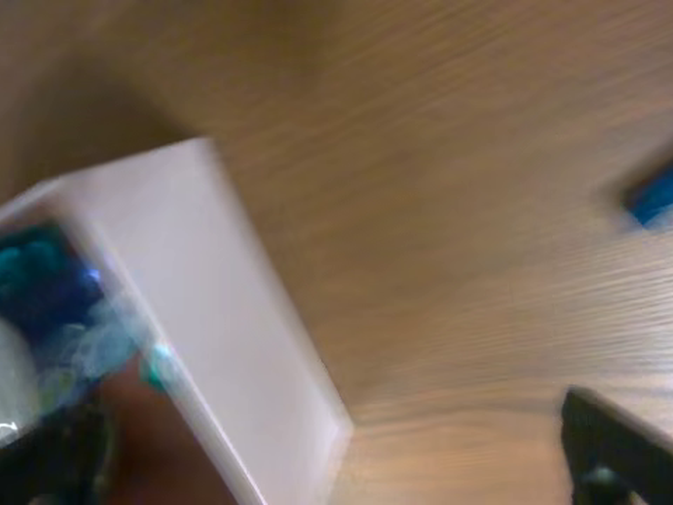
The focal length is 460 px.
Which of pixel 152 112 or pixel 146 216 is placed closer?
pixel 146 216

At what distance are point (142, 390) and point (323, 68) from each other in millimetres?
254

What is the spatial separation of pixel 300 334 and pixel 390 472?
11.0 centimetres

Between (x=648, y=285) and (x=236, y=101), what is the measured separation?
20.6cm

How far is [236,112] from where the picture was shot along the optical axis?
22.4cm

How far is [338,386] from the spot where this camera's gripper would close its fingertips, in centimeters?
18.2

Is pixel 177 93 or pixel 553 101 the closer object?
pixel 553 101

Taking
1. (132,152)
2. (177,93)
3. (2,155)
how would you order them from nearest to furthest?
(177,93) < (132,152) < (2,155)

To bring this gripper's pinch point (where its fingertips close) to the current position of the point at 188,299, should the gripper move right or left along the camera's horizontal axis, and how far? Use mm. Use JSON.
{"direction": "left", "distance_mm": 57}

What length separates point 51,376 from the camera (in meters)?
0.206

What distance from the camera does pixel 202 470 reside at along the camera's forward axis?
0.306 meters

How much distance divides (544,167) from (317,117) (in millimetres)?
103

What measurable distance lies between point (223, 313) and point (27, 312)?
9.2 cm

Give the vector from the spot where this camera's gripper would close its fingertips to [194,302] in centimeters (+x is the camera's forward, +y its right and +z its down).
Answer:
(9.0, -5.6, -1.4)

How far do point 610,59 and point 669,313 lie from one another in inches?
4.42

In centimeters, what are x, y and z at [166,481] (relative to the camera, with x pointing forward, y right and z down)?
(30.7, -11.7, 15.7)

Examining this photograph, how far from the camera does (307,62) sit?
0.673 ft

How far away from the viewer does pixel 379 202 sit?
221mm

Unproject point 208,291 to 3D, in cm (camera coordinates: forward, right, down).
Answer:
(19.4, -5.5, 1.7)

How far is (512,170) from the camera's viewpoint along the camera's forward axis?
0.650ft

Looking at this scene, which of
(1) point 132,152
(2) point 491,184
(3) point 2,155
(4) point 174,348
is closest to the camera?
(4) point 174,348

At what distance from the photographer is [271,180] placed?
233mm

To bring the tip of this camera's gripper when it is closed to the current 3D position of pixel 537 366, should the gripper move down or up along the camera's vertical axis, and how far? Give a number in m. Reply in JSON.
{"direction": "down", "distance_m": 0.023}

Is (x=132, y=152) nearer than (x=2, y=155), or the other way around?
(x=132, y=152)

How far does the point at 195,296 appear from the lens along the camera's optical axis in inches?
7.36

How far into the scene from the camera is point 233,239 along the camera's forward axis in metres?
0.223

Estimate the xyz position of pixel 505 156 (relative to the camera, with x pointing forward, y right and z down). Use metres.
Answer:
(0.197, 0.073, -0.041)
